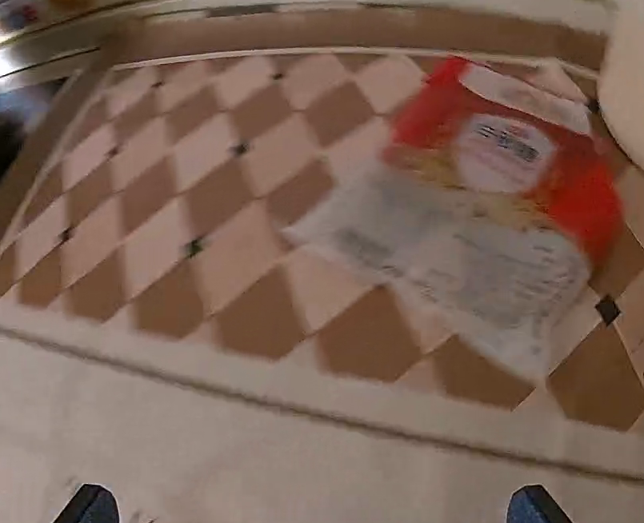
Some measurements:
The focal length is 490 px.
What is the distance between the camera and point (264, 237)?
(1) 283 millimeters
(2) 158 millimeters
1
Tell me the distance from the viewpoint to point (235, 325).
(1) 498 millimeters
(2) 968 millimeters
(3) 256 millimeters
3
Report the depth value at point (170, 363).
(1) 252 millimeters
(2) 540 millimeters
1
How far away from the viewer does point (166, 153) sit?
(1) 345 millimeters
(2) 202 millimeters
1
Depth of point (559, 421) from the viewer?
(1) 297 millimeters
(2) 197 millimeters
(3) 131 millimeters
2
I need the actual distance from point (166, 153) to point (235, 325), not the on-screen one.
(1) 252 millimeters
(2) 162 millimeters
2
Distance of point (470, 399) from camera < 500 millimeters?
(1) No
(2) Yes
2
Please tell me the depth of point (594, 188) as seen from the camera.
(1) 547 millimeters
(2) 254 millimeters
2
